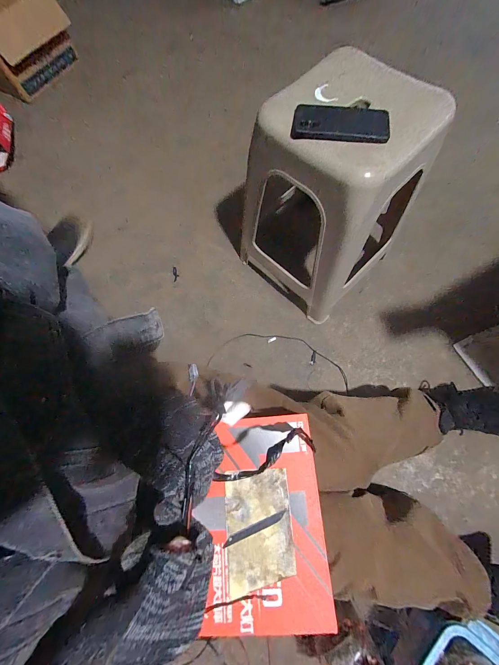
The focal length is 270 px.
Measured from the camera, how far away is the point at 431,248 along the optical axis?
0.904 metres

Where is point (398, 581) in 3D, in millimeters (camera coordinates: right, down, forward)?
(214, 356, 385)

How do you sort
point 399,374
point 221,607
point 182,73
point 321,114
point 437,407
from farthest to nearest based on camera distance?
point 182,73, point 399,374, point 437,407, point 321,114, point 221,607

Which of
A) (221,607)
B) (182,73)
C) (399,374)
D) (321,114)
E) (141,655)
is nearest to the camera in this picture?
(141,655)

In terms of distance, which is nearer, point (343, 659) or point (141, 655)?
point (141, 655)

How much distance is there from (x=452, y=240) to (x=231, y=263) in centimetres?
73.5

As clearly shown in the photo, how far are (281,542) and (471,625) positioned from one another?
19.56 inches

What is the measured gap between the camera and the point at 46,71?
3.389ft

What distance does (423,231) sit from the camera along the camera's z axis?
3.069 ft

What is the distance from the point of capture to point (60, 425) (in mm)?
209

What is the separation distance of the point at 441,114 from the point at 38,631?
787mm

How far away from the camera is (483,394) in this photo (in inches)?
23.60

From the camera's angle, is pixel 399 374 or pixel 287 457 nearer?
pixel 287 457

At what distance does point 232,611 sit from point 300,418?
0.209 meters

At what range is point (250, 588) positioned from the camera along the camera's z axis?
285mm

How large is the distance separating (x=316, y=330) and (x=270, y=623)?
0.640 metres

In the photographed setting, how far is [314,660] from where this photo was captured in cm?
57.7

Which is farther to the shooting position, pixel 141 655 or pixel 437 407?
pixel 437 407

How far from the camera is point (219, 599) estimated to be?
0.933ft

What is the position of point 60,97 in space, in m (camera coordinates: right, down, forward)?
(-0.768, -0.959, 1.098)

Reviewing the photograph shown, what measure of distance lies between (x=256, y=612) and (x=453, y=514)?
626 mm

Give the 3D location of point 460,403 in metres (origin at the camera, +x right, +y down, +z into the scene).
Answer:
(0.476, 0.160, 0.609)

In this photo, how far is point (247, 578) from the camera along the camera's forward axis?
0.289m
